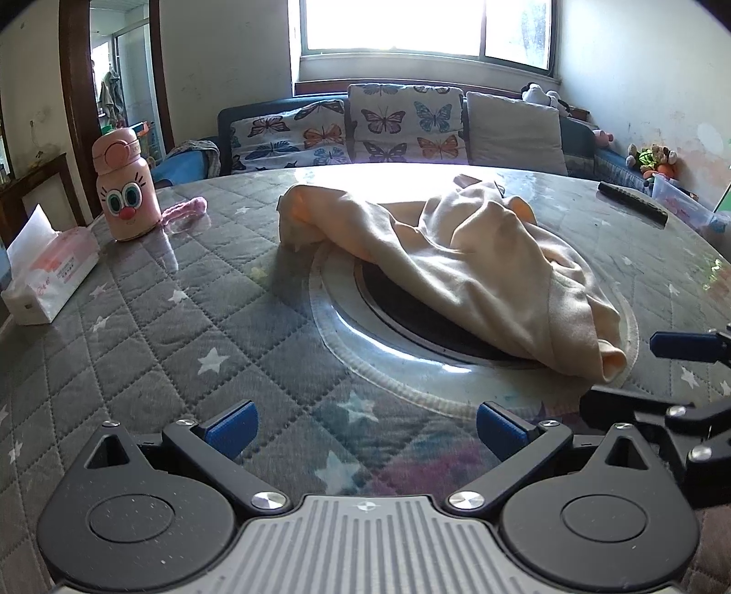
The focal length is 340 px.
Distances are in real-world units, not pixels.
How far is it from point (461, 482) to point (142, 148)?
382.6 centimetres

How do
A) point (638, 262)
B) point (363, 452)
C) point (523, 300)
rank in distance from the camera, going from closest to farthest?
point (363, 452) → point (523, 300) → point (638, 262)

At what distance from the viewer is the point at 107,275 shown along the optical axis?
30.4 cm

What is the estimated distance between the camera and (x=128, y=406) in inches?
7.13

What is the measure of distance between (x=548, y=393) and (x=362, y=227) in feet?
0.64

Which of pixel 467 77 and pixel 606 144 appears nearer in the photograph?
pixel 606 144

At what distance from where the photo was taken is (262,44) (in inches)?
52.99

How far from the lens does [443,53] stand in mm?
1953

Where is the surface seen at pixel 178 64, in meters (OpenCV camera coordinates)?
(-1.105, -1.490, 1.311)

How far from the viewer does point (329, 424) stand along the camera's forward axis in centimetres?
18.1

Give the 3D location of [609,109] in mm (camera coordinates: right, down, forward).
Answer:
(1650, -1449, 1538)

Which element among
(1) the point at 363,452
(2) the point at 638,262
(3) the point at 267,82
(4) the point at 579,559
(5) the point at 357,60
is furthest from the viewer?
(5) the point at 357,60

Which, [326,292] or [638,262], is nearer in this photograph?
[326,292]

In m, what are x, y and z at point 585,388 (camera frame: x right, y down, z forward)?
(0.145, 0.045, 0.191)

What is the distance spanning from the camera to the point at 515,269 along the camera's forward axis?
236 mm

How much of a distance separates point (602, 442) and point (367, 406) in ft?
0.44

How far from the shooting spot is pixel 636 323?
9.49 inches

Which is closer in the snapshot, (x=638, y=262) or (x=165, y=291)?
(x=165, y=291)

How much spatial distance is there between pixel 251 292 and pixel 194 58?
6.624 ft

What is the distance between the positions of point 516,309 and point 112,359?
309 millimetres

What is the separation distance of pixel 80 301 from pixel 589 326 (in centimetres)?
46.2

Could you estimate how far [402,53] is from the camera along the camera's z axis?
190.2 cm

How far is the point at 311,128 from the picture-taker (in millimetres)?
1494
